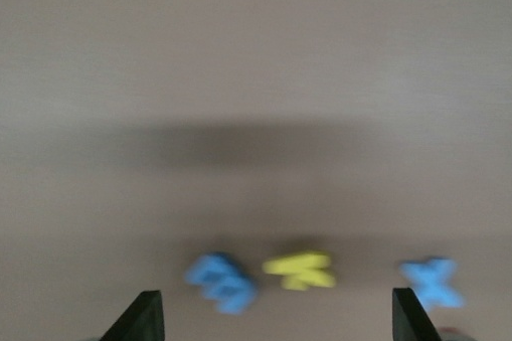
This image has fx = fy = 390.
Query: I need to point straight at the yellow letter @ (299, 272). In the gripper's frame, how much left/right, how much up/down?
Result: The gripper should go 0.9 cm to the right and 2.4 cm down.
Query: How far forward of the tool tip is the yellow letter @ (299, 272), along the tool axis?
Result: 7.7 cm more.
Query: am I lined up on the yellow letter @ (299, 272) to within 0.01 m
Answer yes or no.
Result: No.
